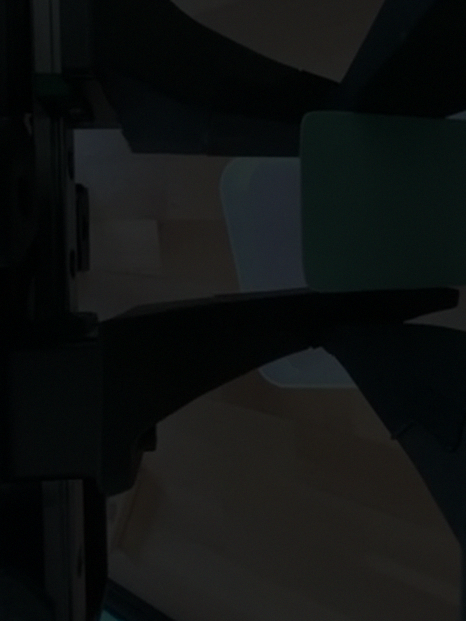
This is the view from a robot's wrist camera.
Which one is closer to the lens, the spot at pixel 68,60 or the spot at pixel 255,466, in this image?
Looks like the spot at pixel 68,60.
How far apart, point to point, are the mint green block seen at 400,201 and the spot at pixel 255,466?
approx 375 mm
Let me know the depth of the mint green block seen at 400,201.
It's 99 mm away.
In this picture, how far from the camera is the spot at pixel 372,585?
391 mm.
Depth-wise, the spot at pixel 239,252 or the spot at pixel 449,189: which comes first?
That's the spot at pixel 449,189.
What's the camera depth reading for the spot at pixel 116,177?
Maybe 487 mm.
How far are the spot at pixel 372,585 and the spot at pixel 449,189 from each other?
It comes to 364 mm.
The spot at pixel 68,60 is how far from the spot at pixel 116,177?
Roughly 398 mm.
